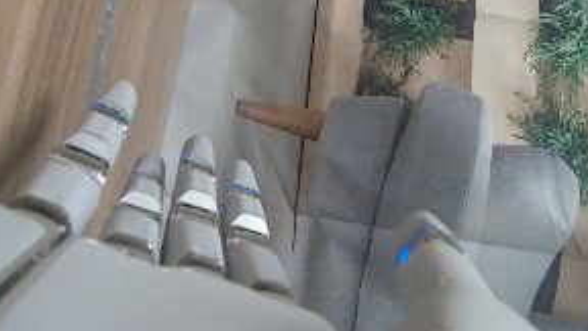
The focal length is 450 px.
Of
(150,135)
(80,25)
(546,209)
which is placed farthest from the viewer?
(546,209)

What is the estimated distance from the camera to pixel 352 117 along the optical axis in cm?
50.2

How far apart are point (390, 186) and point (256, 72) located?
0.632 ft

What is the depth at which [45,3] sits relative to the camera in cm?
16.6

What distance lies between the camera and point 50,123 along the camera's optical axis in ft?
0.626

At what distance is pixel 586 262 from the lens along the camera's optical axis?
1.609 feet

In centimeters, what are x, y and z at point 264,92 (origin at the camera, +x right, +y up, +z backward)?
(-3.4, 7.7, -51.8)

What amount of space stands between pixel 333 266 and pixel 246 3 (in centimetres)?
29.3

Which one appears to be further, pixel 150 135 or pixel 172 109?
pixel 172 109

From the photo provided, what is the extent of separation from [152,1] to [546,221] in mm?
438

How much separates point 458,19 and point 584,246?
0.862ft

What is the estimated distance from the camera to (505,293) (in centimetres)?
50.5

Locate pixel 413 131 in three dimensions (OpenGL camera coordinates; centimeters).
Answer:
(12.8, 3.4, -49.1)

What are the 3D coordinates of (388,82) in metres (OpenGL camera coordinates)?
(0.103, 0.083, -0.497)

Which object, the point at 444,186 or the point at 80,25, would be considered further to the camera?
the point at 444,186

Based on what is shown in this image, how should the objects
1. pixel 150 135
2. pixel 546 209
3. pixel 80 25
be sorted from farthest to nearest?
pixel 546 209
pixel 150 135
pixel 80 25

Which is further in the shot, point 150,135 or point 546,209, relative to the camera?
point 546,209

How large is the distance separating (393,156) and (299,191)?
111 millimetres

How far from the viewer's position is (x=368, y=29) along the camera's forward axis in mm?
500

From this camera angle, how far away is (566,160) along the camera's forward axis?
49.7 cm

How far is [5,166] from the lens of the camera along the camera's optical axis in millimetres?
161

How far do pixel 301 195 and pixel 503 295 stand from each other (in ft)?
0.803

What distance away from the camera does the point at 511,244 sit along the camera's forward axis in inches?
19.59
